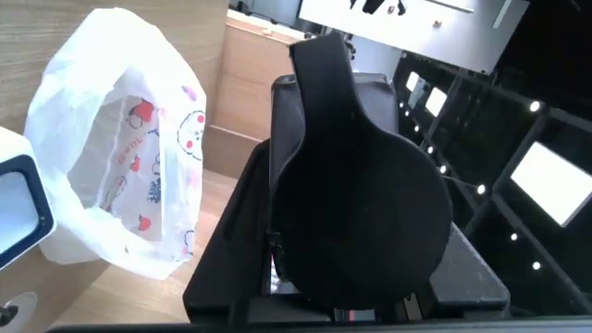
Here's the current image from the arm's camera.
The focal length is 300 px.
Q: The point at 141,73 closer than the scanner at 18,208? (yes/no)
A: No.
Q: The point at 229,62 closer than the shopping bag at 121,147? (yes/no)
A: No.
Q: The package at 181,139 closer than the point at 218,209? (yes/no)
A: Yes.
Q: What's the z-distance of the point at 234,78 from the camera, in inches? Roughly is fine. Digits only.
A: 32
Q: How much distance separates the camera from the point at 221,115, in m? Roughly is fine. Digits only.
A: 0.84
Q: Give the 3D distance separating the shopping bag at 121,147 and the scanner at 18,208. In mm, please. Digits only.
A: 231
